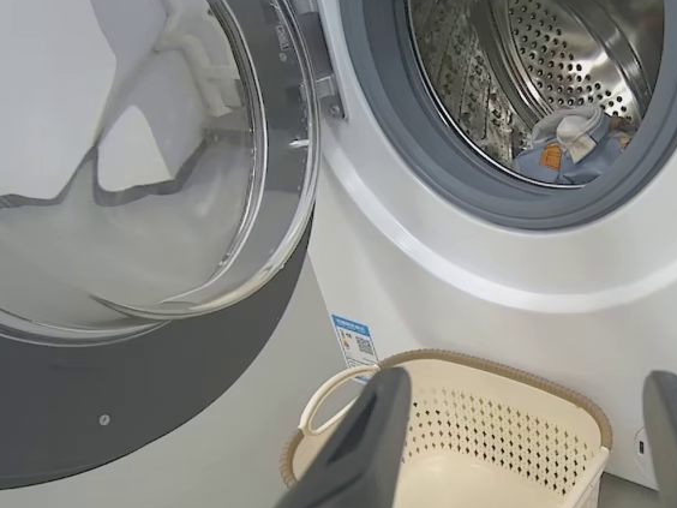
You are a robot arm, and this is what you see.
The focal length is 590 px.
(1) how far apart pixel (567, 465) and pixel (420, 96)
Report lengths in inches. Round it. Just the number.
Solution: 15
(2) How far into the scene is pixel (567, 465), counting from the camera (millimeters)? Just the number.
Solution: 538
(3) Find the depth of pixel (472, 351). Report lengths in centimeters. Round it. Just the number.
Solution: 61
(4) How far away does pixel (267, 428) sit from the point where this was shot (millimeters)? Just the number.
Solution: 812
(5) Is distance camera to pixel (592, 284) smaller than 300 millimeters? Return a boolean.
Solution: False
